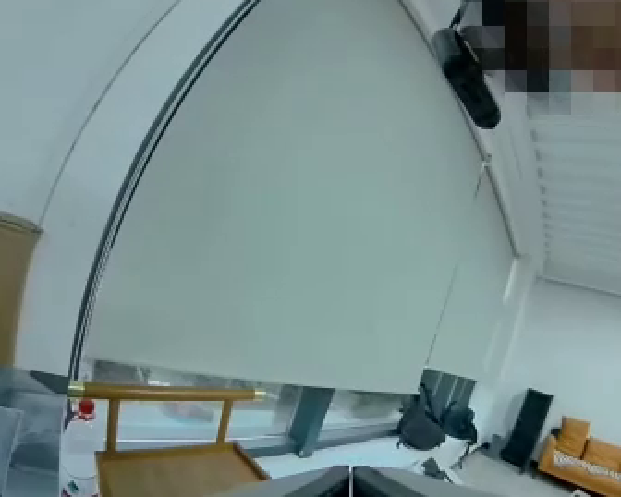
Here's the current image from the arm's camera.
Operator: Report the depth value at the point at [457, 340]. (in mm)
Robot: Looks like 1977 mm.
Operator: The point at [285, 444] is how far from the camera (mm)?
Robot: It's roughly 986 mm from the lens.
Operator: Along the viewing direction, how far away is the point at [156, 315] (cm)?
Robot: Roughly 65.8 cm.
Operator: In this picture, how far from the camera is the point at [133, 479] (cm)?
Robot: It's roughly 32.1 cm from the lens.
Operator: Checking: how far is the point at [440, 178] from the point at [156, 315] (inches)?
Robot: That's roughly 62.2 in.
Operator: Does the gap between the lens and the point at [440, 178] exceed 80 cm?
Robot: yes
